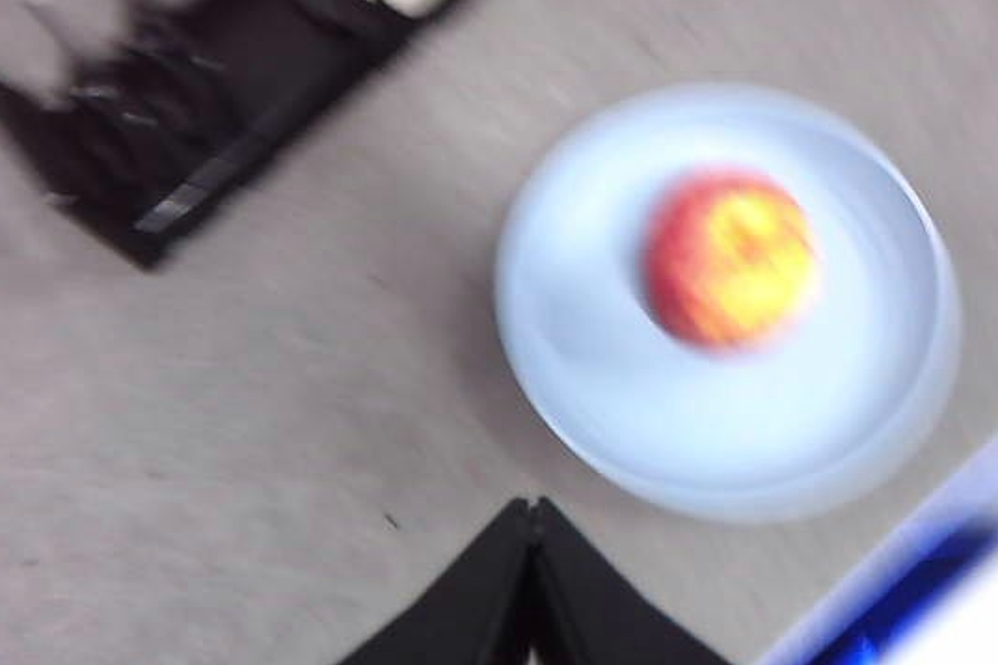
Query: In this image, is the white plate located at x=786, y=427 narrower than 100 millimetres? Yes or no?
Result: no
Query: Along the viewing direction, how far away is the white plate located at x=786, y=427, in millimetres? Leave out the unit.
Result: 381
